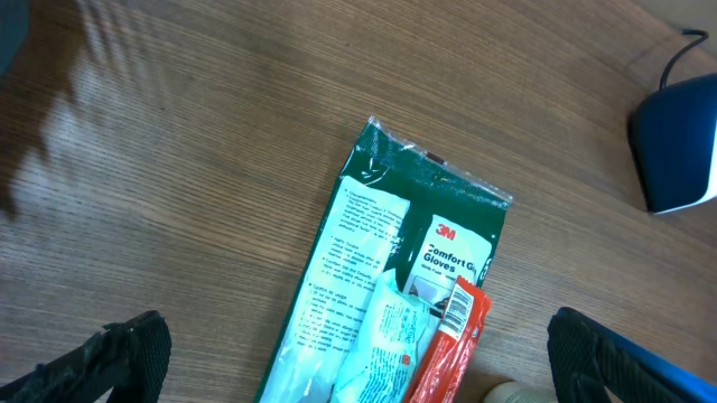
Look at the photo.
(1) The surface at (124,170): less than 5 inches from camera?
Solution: No
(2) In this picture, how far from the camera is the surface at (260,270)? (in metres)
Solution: 0.237 metres
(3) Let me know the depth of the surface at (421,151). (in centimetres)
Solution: 27.6 centimetres
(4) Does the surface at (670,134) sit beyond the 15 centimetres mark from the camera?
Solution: Yes
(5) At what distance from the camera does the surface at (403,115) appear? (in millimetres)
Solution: 288 millimetres
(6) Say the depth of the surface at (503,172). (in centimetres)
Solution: 31.3 centimetres
